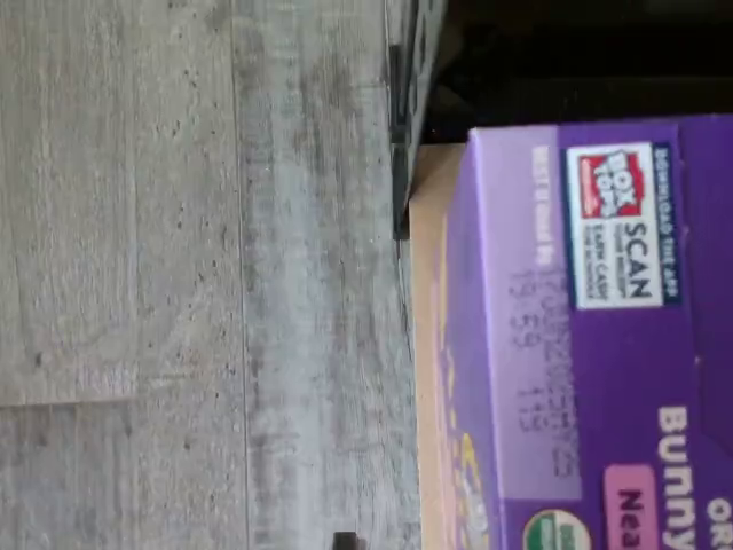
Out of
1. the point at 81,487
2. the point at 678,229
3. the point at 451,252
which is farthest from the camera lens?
the point at 81,487

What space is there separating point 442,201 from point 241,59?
0.161 m

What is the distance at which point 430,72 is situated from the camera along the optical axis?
0.562 ft

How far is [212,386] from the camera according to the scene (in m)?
0.374

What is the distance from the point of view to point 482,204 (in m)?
0.107

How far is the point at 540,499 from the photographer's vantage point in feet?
0.337

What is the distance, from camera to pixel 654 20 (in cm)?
23.9

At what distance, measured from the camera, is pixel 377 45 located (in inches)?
15.44

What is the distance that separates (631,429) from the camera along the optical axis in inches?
4.03

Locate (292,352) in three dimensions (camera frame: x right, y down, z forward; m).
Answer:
(-0.046, 0.035, 0.376)

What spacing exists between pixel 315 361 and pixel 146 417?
0.095 metres

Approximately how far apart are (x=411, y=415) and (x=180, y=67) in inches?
9.15

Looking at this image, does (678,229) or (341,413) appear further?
(341,413)

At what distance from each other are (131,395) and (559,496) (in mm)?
315

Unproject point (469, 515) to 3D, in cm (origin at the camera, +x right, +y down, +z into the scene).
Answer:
(1.9, 4.6, 14.1)

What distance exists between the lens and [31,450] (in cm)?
37.0

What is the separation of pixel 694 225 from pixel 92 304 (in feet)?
1.116

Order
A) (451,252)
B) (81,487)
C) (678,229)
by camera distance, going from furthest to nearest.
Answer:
(81,487), (451,252), (678,229)

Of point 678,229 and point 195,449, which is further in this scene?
point 195,449

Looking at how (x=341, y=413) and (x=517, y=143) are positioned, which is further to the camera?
(x=341, y=413)

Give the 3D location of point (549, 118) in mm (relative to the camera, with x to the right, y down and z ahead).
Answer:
(66, -64, 264)

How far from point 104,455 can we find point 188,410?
4.9 centimetres

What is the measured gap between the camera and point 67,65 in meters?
0.389
